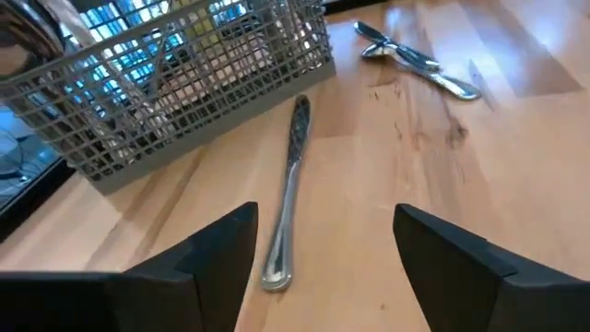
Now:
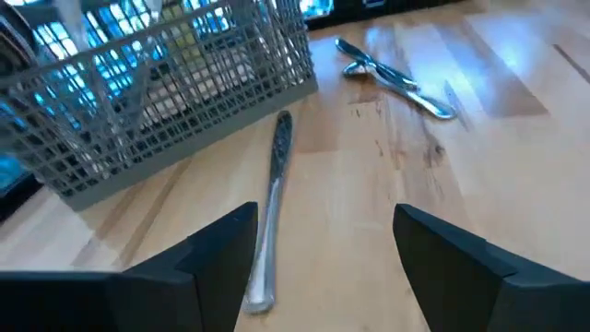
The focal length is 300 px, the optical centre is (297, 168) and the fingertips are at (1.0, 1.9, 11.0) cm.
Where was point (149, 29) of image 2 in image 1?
[167, 15]
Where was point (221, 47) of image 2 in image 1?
[238, 32]
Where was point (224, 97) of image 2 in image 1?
[242, 83]
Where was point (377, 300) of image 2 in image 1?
[395, 281]
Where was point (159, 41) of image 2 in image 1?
[178, 27]
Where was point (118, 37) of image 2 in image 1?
[137, 24]
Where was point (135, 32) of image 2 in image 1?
[154, 19]
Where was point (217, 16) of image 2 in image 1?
[233, 1]
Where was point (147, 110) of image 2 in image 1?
[167, 97]
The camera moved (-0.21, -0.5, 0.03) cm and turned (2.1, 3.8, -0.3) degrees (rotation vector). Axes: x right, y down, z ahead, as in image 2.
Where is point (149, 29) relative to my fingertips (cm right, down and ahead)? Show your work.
Same point in image 1: (167, 15)
Lens distortion: small
With the camera's turn undone = (167, 15) rotated by (-2.1, -3.8, 0.3) degrees = (146, 23)
Parallax in y = 23 - 29 = -6 px, too small to triangulate
Depth: about 27.1 cm
Right of the camera: about -13.5 cm
Down from the camera: about -12.8 cm
From the fingertips = (right, down, depth) - fingertips = (-13.5, -12.8, 27.1) - (1.0, 1.9, 11.0) = (-14.5, -14.7, 16.1) cm
Would the fingertips close on that exact spot? no
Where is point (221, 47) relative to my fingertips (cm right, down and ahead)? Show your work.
Same point in image 1: (238, 32)
Lens distortion: small
With the camera's turn undone = (238, 32) rotated by (-2.1, -3.8, 0.3) degrees = (219, 43)
Parallax in y = 43 - 47 = -4 px, too small to triangulate
Depth: about 31.3 cm
Right of the camera: about -8.0 cm
Down from the camera: about -12.8 cm
From the fingertips = (right, down, depth) - fingertips = (-8.0, -12.8, 31.3) - (1.0, 1.9, 11.0) = (-9.0, -14.7, 20.3) cm
Would the fingertips close on that exact spot? no
